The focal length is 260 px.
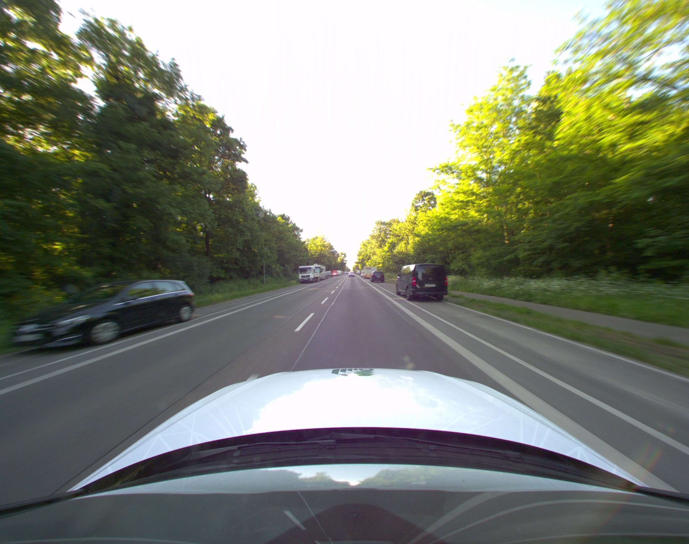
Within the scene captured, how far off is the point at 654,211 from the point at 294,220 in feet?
235

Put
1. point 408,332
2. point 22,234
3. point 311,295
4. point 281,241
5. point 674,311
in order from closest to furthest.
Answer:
point 408,332, point 674,311, point 22,234, point 311,295, point 281,241

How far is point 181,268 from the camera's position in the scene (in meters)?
19.6

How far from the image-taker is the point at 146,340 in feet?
21.2

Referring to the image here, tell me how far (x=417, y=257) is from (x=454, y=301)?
80.1 feet

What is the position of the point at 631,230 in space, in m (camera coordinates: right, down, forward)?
(11.88, -1.67, 10.87)

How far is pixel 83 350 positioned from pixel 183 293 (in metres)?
3.49

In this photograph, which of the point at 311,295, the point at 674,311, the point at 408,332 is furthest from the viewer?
the point at 311,295

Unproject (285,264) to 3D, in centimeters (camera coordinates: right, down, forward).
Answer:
(-1322, -118, 5350)

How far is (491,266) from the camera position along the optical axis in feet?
61.4

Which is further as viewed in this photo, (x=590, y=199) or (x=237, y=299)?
(x=237, y=299)

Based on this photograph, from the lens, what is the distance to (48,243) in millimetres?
11180

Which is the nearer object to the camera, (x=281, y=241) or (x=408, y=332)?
(x=408, y=332)

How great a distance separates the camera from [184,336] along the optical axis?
6.64m

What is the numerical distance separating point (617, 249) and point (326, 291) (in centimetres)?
1786

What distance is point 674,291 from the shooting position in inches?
314

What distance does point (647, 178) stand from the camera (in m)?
8.63

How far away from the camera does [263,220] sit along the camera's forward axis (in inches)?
1464

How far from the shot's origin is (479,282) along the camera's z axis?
17.9 m

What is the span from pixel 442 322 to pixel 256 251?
99.7ft

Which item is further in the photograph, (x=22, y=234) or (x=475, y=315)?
(x=22, y=234)

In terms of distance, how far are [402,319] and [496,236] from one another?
49.6 ft

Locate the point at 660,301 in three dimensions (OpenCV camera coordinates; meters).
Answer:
(9.50, 0.93, 7.87)
